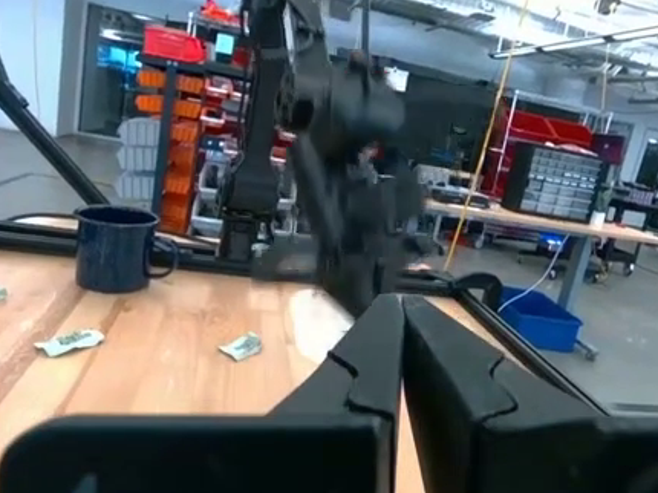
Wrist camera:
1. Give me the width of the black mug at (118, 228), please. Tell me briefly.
The black mug at (118, 228) has a width of 13.1cm.
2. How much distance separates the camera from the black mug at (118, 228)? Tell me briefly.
The black mug at (118, 228) sits 58.3cm from the camera.
